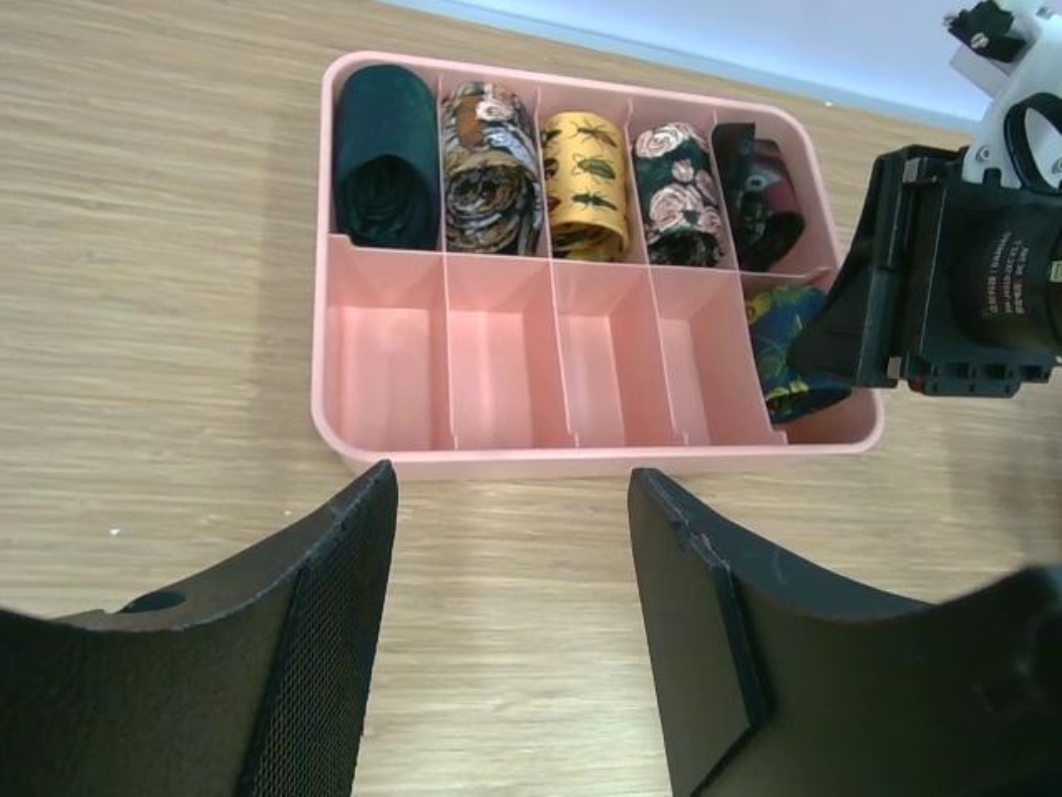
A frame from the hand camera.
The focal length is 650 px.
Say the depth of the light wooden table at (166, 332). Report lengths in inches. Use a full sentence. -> The camera is separated from the light wooden table at (166, 332) by 14.4 in.
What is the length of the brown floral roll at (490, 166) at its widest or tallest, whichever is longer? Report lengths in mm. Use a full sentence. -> The maximum extent of the brown floral roll at (490, 166) is roughly 101 mm.
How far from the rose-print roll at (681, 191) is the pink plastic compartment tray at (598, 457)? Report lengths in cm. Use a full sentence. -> distance from the pink plastic compartment tray at (598, 457) to the rose-print roll at (681, 191) is roughly 16.9 cm
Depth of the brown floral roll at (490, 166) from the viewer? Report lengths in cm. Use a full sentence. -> The brown floral roll at (490, 166) is at a depth of 36.0 cm.
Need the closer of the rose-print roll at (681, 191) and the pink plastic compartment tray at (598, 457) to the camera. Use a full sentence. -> Between the rose-print roll at (681, 191) and the pink plastic compartment tray at (598, 457), the one more in the foreground is the pink plastic compartment tray.
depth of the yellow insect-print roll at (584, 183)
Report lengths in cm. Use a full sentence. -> The camera sees the yellow insect-print roll at (584, 183) at a depth of 37.7 cm.
